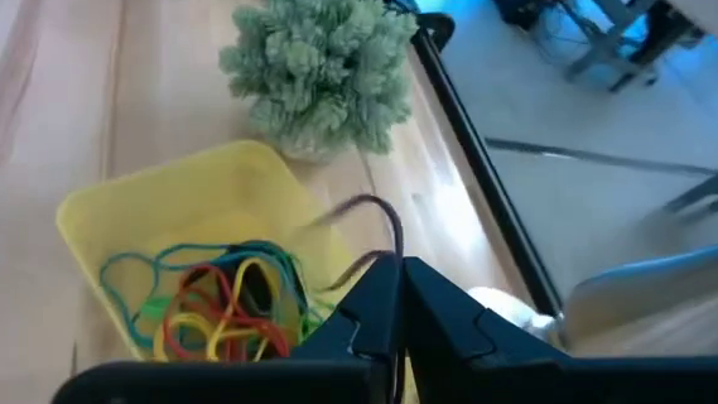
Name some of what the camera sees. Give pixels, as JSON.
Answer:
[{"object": "thin dark rubber band", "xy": [377, 224]}]

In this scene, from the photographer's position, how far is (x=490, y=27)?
302.7 centimetres

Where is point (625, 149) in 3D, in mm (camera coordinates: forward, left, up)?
(2743, -1815, 356)

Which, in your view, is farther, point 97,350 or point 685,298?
point 97,350

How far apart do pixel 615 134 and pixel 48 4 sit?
10.548ft

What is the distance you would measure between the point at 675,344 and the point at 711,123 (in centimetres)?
470.2

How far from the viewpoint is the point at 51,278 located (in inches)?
9.46

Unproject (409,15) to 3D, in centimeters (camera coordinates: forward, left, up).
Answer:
(31.0, -3.8, 14.0)

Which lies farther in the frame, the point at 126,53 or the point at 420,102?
the point at 420,102

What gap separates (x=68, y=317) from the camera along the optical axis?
23.3 centimetres

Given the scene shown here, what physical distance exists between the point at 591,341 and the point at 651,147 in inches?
135.16

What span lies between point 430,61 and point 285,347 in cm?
43.5

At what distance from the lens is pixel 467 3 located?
3115 mm

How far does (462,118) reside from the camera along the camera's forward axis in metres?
0.491

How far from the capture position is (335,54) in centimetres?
27.3

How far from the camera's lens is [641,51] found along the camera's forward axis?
310.3cm

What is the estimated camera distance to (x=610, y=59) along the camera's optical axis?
313.1 centimetres

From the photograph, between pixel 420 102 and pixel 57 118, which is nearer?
pixel 57 118
